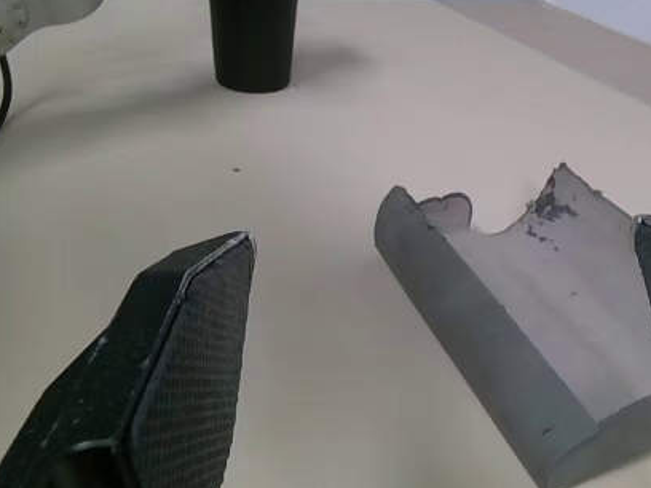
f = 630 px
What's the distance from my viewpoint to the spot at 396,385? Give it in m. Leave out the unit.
0.247
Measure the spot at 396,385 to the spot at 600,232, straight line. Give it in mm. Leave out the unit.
138
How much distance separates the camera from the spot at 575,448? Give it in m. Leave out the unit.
0.197
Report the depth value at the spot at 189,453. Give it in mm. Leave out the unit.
73
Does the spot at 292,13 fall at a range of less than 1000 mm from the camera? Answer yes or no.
Yes
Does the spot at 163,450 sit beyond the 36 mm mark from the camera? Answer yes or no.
Yes
